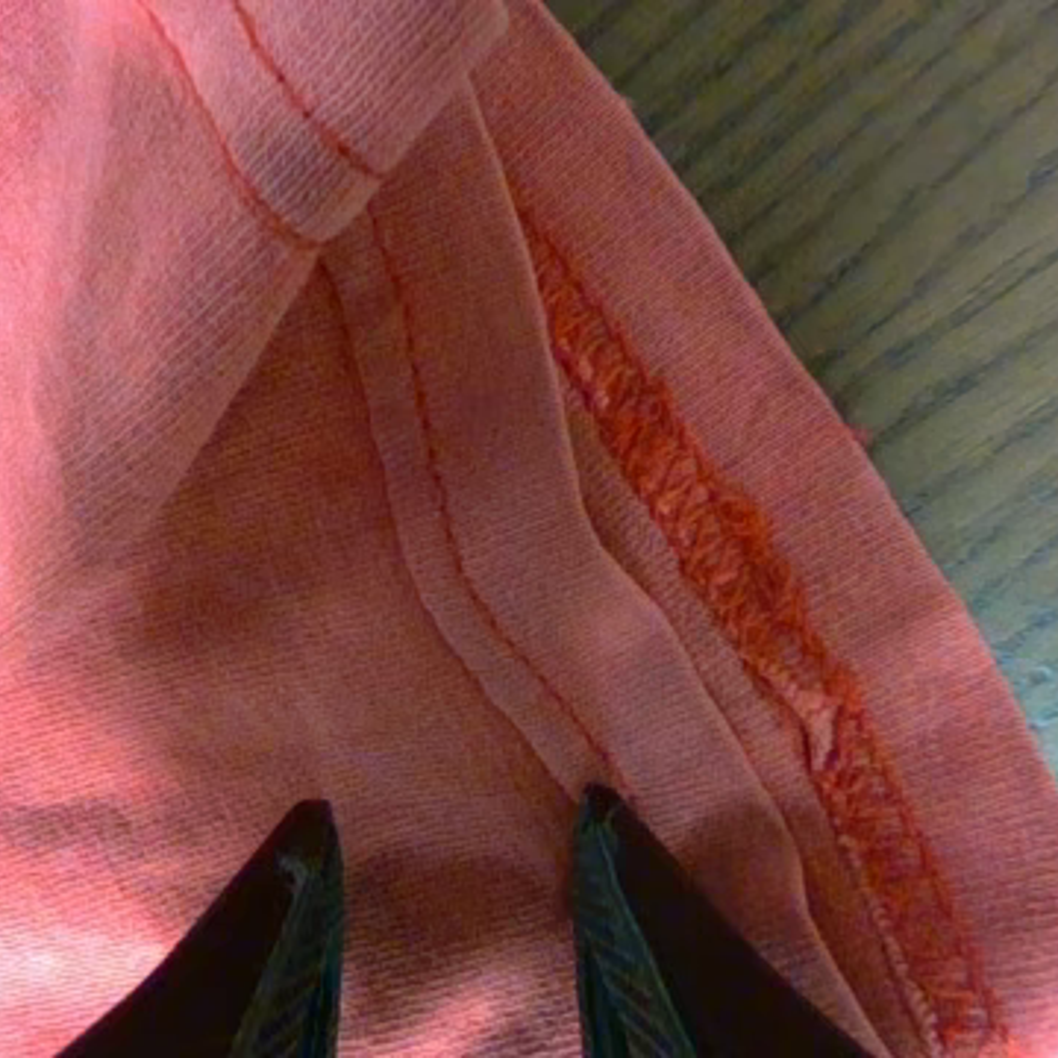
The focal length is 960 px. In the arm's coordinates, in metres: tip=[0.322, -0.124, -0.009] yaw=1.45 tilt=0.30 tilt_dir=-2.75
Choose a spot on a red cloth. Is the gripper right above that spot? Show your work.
Red cloth: at (189, 451)
Where the gripper would land: (457, 854)
Gap right in the picture ≈ -0.026 m
Gap up in the picture ≈ 0.042 m
Picture right, in the arm's axes = (cos(yaw), sin(yaw)) = (cos(1.45), sin(1.45)) = (0.121, 0.993)
Picture up, in the arm's axes = (-sin(yaw), cos(yaw)) = (-0.993, 0.121)
Move = gap right × picture right + gap up × picture up = -0.026 × (0.121, 0.993) + 0.042 × (-0.993, 0.121) = (-0.045, -0.021) m
Target = tip + move = (0.322, -0.124) + (-0.045, -0.021) = (0.277, -0.145) m
Length of the move = √((-0.045)² + (-0.021)²) = 0.050 m
Lined up (within 0.02 m)? 0.050 ≥ 0.02, so no
